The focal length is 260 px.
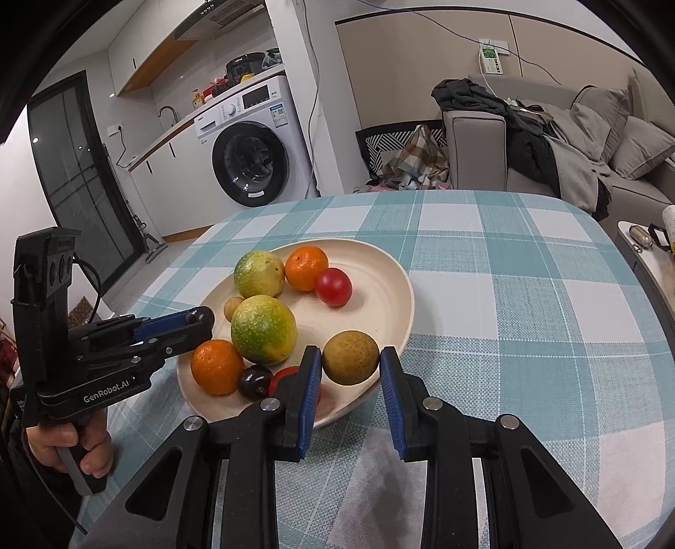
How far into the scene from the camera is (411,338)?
179mm

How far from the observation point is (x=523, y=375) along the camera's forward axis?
133mm

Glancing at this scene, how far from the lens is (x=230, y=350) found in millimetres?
164

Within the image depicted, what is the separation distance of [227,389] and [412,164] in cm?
140.9

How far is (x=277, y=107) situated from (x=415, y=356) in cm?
118.2

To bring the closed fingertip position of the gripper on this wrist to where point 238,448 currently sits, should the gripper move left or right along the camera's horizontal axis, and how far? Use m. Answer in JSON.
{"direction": "left", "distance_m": 0.032}

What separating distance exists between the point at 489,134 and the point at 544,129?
1.032 feet

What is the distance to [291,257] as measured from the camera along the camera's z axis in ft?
0.744

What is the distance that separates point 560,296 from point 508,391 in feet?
0.348

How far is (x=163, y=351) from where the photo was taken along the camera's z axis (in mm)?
140

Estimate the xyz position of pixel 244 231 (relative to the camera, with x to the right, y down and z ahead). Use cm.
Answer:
(-18.1, -10.4, 40.9)

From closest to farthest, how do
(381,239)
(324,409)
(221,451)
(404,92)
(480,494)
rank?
(221,451), (480,494), (324,409), (381,239), (404,92)

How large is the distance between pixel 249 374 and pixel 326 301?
84mm

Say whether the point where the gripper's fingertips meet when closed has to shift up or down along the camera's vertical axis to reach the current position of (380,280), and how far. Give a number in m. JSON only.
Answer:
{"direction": "up", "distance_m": 0.047}

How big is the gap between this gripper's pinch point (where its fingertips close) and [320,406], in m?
0.043

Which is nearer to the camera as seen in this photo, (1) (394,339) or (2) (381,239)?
(1) (394,339)

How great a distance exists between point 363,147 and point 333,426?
155.8 centimetres

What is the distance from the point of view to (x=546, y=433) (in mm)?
100

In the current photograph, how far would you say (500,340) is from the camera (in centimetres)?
15.8

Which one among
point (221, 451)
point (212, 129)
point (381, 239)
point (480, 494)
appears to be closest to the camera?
point (221, 451)

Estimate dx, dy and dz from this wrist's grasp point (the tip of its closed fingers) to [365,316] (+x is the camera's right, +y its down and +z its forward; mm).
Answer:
(11, -18, 70)

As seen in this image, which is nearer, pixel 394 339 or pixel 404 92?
pixel 394 339

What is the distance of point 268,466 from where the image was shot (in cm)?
5.7

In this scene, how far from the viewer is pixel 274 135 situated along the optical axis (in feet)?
3.203

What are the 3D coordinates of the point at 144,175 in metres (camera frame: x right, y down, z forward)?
(-1.674, -0.949, 1.452)

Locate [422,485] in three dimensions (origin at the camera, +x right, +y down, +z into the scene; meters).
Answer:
(0.038, 0.101, 0.104)

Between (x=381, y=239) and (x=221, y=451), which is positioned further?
(x=381, y=239)
